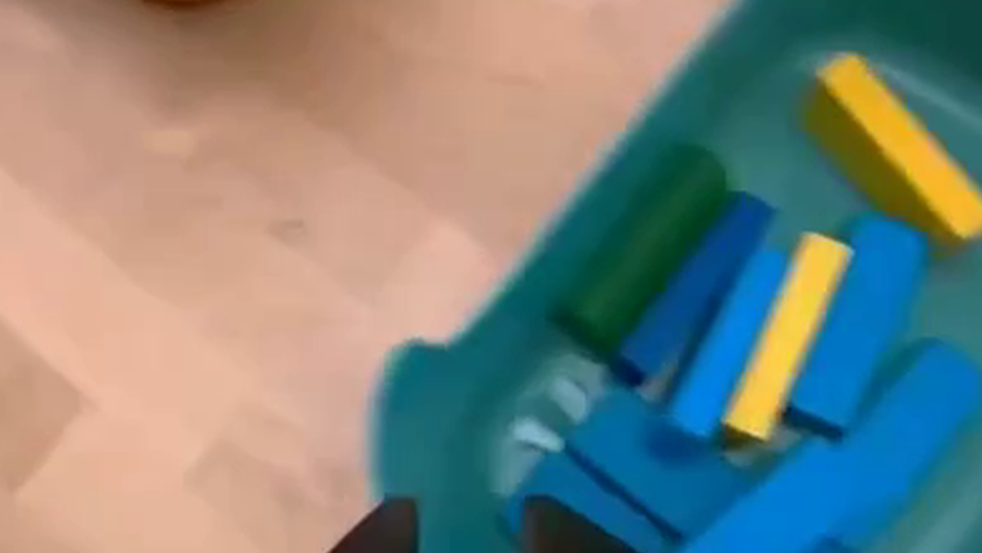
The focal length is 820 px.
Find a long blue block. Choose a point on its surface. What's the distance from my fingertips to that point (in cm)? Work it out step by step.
Where the fingertips would meet: pixel (469, 525), depth ~ 10.9 cm
Long blue block: pixel (681, 307), depth ~ 27.5 cm
Forward = object depth - fingertip depth = 27.5 - 10.9 = 16.6 cm
Right of the fingertips ~ 8.8 cm
Down from the fingertips ~ -4.5 cm
Total distance = sqrt(forward**2 + right**2 + down**2) = sqrt(16.6**2 + 8.8**2 + (-4.5)**2) = 19.3 cm
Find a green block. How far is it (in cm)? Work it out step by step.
Location: (676, 207)
Opposite edges: (575, 337), (712, 157)
Apparent size = sqrt((712 - 575)**2 + (337 - 157)**2) = 226 px
Actual size ~ 7.8 cm
Distance = focal length * actual size / apparent size = 820 * 7.8 / 226 = 28.3 cm
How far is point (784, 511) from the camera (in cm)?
25.3
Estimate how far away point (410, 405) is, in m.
0.206
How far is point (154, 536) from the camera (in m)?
0.305
